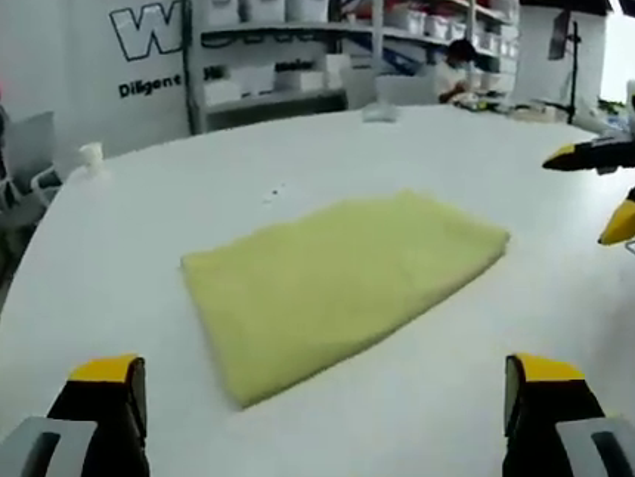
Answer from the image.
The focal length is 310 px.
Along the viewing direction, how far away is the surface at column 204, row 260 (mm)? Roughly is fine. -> Roughly 358 mm.
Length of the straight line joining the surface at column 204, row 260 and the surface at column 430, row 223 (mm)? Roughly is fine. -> About 297 mm, straight-line.
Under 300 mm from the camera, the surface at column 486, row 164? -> no
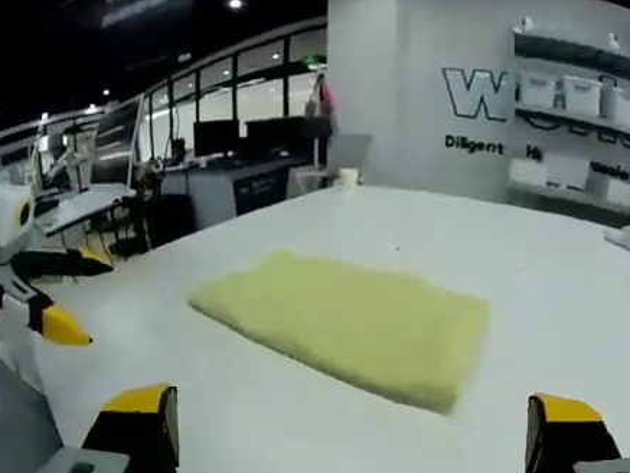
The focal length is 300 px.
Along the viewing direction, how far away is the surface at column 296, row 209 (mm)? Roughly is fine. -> Roughly 883 mm.
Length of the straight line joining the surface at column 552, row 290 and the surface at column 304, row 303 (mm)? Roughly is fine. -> About 391 mm, straight-line.
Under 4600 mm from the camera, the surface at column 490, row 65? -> yes
